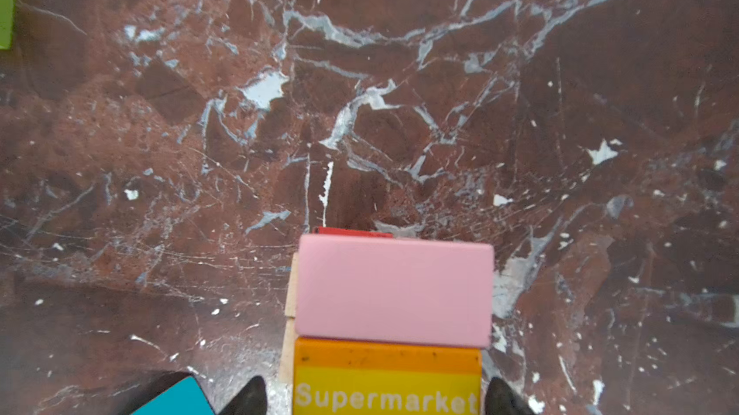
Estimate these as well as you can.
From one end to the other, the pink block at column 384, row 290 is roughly 6.0 cm.
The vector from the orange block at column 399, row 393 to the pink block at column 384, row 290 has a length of 3.0 cm.
